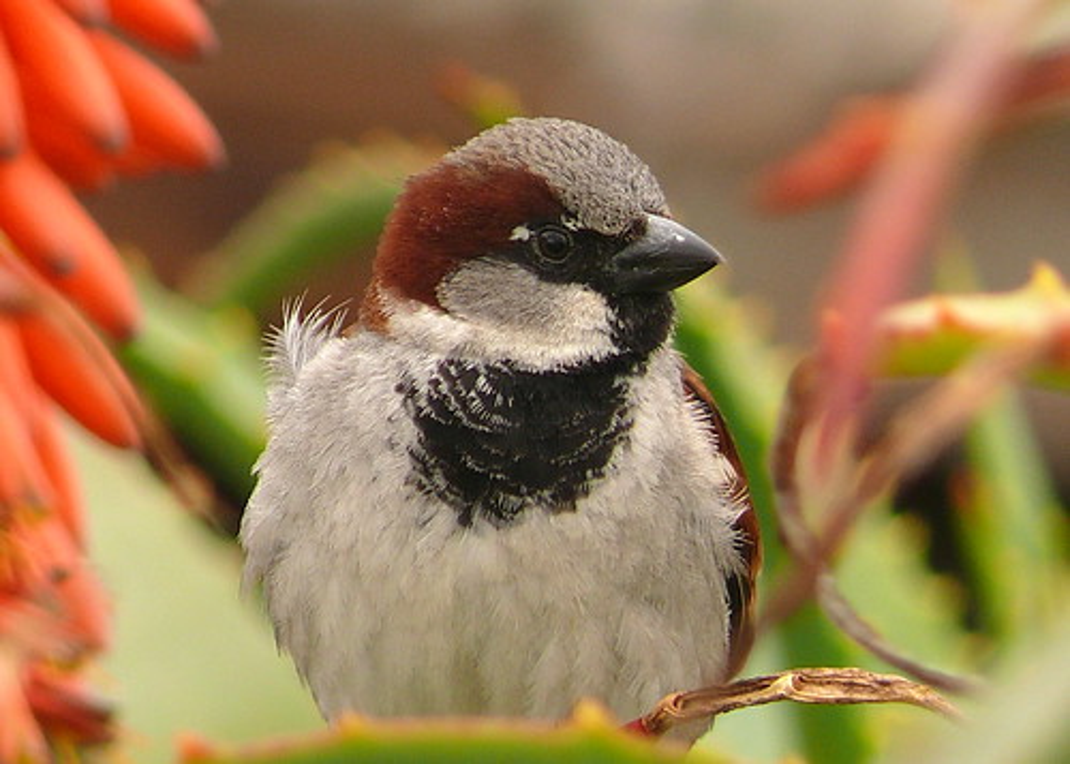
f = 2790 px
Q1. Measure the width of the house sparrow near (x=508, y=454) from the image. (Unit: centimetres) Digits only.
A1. 4.9

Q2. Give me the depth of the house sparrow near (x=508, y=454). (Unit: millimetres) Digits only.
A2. 284

